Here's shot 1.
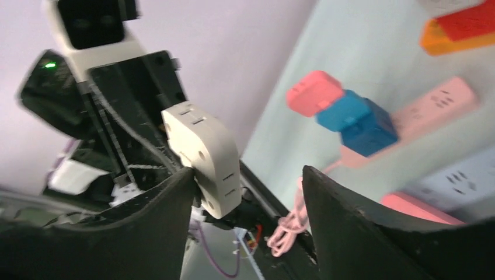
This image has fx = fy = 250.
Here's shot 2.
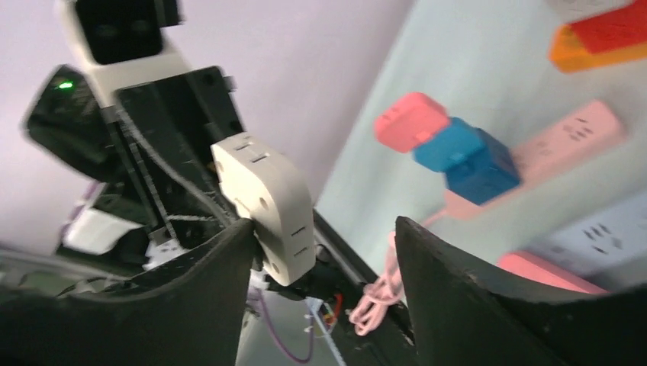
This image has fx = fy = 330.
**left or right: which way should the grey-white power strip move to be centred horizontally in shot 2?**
Left.

